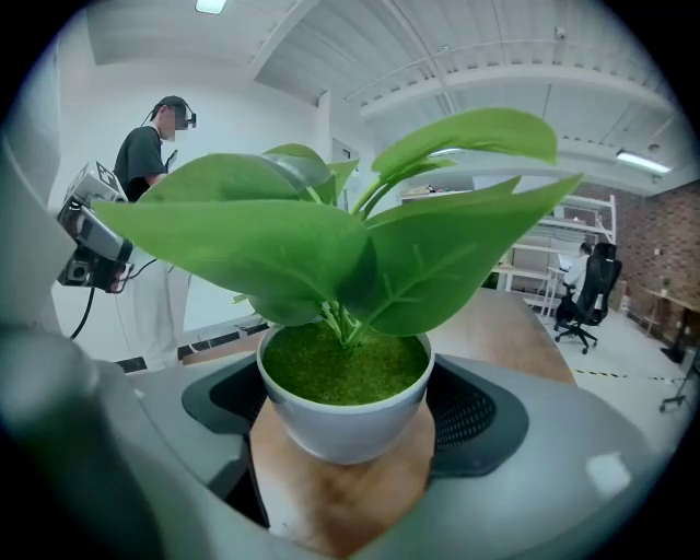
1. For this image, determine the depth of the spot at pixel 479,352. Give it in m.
In this image, the depth of the spot at pixel 479,352 is roughly 0.257m.
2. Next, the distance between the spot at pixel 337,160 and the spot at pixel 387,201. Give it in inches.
The 3D distance between the spot at pixel 337,160 and the spot at pixel 387,201 comes to 57.8in.
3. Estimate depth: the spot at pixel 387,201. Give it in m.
The spot at pixel 387,201 sits 2.873m from the camera.
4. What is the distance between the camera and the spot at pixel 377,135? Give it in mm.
The distance from the camera to the spot at pixel 377,135 is 2403mm.
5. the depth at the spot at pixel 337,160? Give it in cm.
The distance from the camera to the spot at pixel 337,160 is 168.7cm.
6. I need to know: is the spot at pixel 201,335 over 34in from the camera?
Yep.
